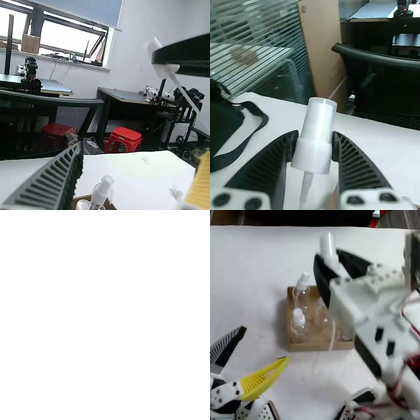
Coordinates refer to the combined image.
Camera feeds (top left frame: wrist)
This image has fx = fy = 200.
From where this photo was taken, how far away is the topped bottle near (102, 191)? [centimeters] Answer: The range from the camera to the topped bottle near (102, 191) is 31 centimeters.
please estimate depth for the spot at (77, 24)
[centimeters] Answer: The camera's distance to the spot at (77, 24) comes out to 214 centimeters.
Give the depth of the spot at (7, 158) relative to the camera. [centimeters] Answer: The spot at (7, 158) sits 71 centimeters from the camera.
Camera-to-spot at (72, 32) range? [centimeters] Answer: From the lens, the spot at (72, 32) is about 215 centimeters away.
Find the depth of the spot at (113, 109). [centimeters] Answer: From the viewpoint of this photo, the spot at (113, 109) is 231 centimeters away.
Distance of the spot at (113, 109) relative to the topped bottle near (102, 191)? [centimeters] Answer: In the real scene, the topped bottle near (102, 191) and the spot at (113, 109) are separated by 200 centimeters, point to point.
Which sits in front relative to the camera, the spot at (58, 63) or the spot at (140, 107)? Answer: The spot at (58, 63) and the spot at (140, 107) differ in depth, and the closer of them is the spot at (58, 63).
